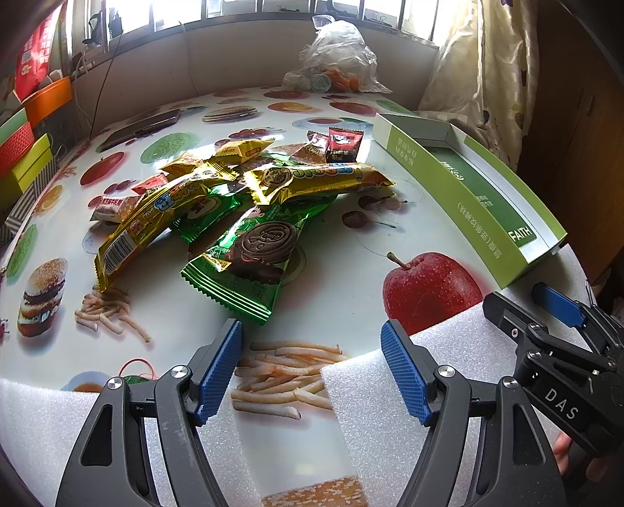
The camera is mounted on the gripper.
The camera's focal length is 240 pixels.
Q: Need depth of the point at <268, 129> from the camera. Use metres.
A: 0.281 metres
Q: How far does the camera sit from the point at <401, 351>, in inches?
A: 3.5 inches
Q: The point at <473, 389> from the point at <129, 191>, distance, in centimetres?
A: 31.2 centimetres
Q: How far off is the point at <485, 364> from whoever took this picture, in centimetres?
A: 10.8 centimetres
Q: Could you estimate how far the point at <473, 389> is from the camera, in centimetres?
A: 6.4 centimetres
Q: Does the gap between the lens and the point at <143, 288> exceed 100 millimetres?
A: Yes
